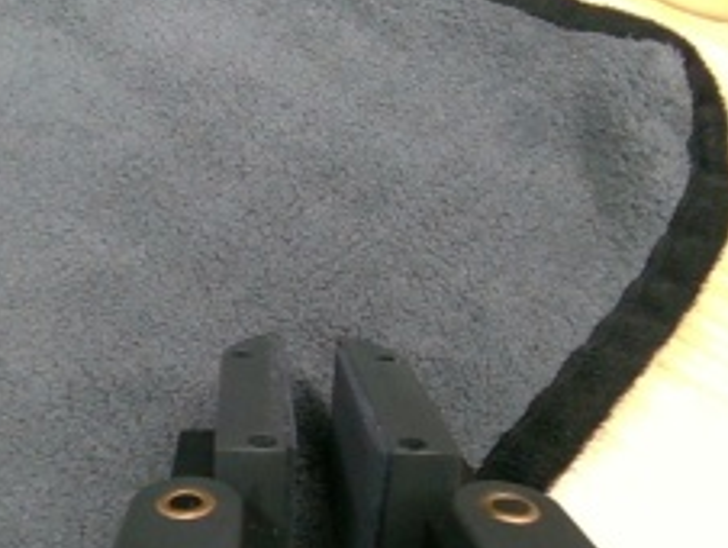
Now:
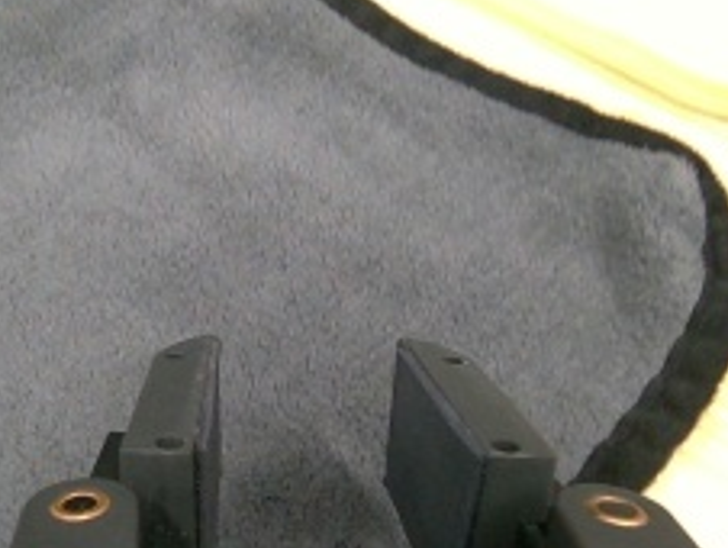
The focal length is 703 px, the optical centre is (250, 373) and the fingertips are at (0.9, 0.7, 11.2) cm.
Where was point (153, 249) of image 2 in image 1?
[102, 160]
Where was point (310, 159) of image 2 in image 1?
[272, 63]
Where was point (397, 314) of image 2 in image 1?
[363, 222]
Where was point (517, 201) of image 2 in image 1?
[491, 101]
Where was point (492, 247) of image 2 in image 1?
[465, 150]
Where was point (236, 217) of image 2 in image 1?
[192, 125]
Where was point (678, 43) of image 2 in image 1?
out of view
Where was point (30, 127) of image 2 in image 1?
out of view
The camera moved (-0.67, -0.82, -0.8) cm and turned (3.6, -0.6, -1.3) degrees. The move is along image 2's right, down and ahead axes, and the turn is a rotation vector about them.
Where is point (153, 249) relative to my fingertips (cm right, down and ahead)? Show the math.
Match in image 1: (102, 160)
Lens distortion: small
Without the rotation = (102, 160) rotated by (-3.6, 0.6, 1.3) degrees = (116, 205)
Shift in y = 205 - 249 = -44 px
Pixels from centre = 205 - 373 = -168 px
Depth = (focal length * move down - pixels from centre * move ahead) / shift = (703 * (-0.82) - (-168) * (-0.8)) / (-44) = (-576.46 - 134.4) / (-44) = -710.86 / (-44) = 16.2 cm
Right of the camera = (x - centre x) * depth / focal length = (153 - 250) * 16.2 / 703 = -2.2 cm
Down from the camera = (y - centre y) * depth / focal length = (249 - 373) * 16.2 / 703 = -2.9 cm
From the fingertips = (right, down, depth) - fingertips = (-2.2, -2.9, 16.2) - (0.9, 0.7, 11.2) = (-3.1, -3.6, 5.0) cm
Between the fingers? no
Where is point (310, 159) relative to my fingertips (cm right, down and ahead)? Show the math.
Match in image 1: (272, 63)
Lens distortion: small
Without the rotation = (272, 63) rotated by (-3.6, 0.6, 1.3) degrees = (285, 115)
Shift in y = 115 - 159 = -44 px
Pixels from centre = 115 - 373 = -258 px
Depth = (focal length * move down - pixels from centre * move ahead) / shift = (703 * (-0.82) - (-258) * (-0.8)) / (-44) = (-576.46 - 206.4) / (-44) = -782.86 / (-44) = 17.8 cm
Right of the camera = (x - centre x) * depth / focal length = (310 - 250) * 17.8 / 703 = 1.5 cm
Down from the camera = (y - centre y) * depth / focal length = (159 - 373) * 17.8 / 703 = -5.4 cm
From the fingertips = (right, down, depth) - fingertips = (1.5, -5.4, 17.8) - (0.9, 0.7, 11.2) = (0.6, -6.1, 6.6) cm
Between the fingers? no
